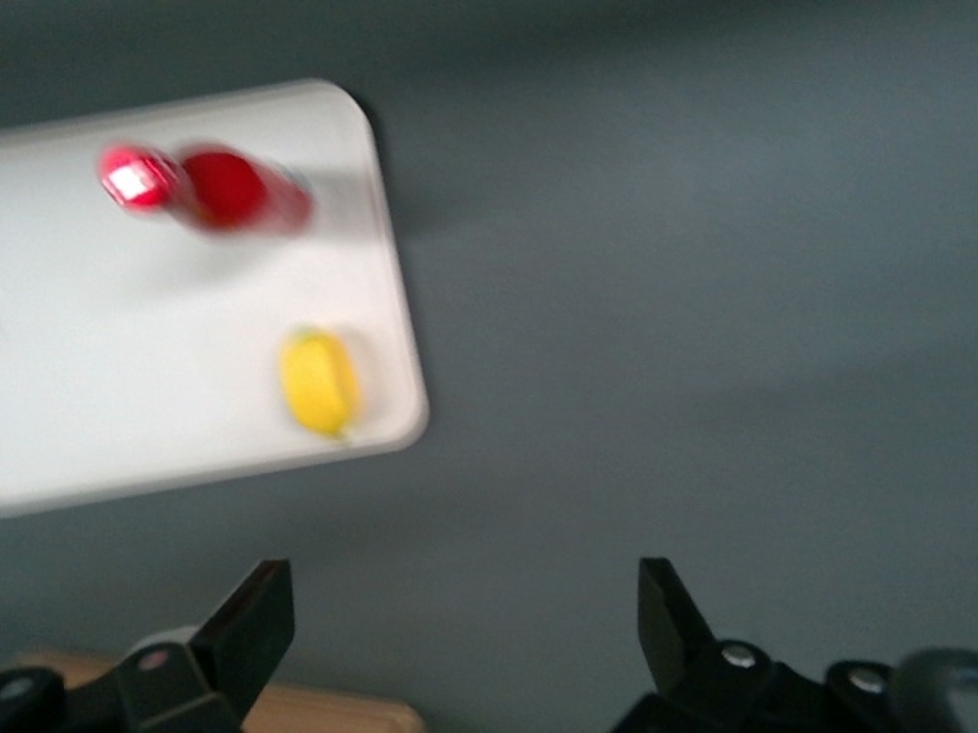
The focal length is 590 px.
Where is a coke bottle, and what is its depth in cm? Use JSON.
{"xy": [214, 191], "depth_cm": 30.2}
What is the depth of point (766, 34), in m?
0.420
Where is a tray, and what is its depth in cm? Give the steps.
Pixel: (92, 413)
Opposite edges: (154, 107), (218, 479)
Size in the image = √((218 − 154)² + (479 − 107)²) = 377 px
Real size ≈ 28.1 cm
Depth = focal length × real size ÷ size in the image = 590 × 28.1 ÷ 377 = 44.0 cm
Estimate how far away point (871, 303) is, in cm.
46.3
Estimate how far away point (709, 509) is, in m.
0.493
